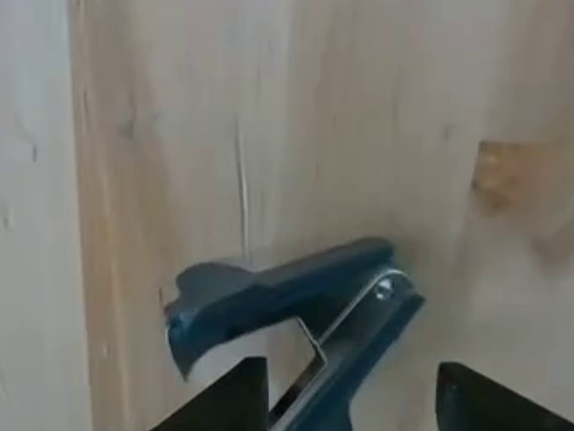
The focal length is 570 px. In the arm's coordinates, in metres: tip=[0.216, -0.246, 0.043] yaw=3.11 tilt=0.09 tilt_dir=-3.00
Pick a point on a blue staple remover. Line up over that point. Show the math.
Blue staple remover: at (348, 376)
Going straight down, the gripper lands at: (335, 329)
Gap right in the image ≈ 0.003 m
Gap up in the image ≈ -0.011 m
Image right, in the arm's axes = (cos(yaw), sin(yaw)) = (cos(3.11), sin(3.11)) = (-1.000, 0.032)
Image up, in the arm's axes = (-sin(yaw), cos(yaw)) = (-0.032, -1.000)
Move = gap right × image right + gap up × image up = 0.003 × (-1.000, 0.032) + (-0.011) × (-0.032, -1.000) = (-0.003, 0.011) m
Target = tip + move = (0.216, -0.246) + (-0.003, 0.011) = (0.213, -0.235) m
Distance to move = √((-0.003)² + 0.011²) = 0.011 m
Lined up already (within 0.02 m)? 0.011 < 0.02, so yes
